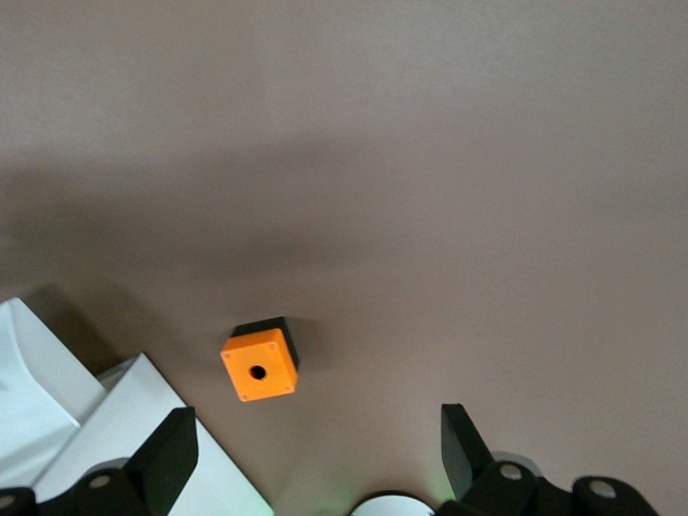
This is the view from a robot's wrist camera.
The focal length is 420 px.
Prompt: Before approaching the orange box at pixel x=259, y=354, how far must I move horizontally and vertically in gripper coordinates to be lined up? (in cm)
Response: left 9.2 centimeters and down 9.4 centimeters

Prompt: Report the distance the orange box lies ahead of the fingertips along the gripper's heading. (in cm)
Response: roughly 33.4 centimeters

